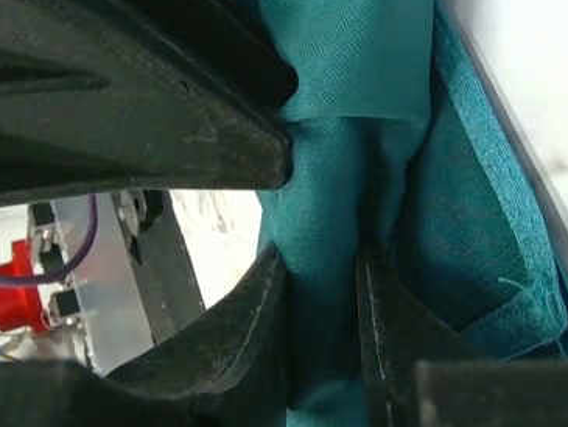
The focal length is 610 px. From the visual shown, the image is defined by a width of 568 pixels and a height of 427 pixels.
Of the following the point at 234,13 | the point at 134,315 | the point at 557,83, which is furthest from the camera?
the point at 134,315

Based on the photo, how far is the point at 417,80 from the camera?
0.113 meters

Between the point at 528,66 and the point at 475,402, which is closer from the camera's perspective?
the point at 475,402

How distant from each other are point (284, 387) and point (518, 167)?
59 millimetres

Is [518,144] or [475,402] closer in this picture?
[475,402]

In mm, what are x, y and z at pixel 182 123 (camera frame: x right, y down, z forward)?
(-17, -15, 106)

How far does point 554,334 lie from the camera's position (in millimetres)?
106

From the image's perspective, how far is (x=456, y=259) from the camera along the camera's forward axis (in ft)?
0.410

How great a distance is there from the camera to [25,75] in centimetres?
10.1

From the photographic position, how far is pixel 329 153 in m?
0.116

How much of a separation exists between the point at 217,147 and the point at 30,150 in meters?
0.035

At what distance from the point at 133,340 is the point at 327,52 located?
0.433 metres

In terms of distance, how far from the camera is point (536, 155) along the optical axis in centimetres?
10.2

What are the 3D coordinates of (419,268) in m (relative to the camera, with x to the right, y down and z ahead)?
(0.030, 0.012, 0.135)

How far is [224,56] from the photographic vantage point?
117 millimetres

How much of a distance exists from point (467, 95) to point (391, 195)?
28 millimetres

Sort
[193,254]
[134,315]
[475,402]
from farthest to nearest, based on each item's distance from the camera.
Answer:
[134,315]
[193,254]
[475,402]

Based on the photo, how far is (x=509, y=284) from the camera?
115mm

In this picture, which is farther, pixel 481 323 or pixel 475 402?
pixel 481 323

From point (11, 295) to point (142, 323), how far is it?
0.625 metres

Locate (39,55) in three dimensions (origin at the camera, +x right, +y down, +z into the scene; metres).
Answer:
(-0.038, -0.025, 0.099)

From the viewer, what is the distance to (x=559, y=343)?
10.7cm

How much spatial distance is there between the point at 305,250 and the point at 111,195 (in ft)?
1.115
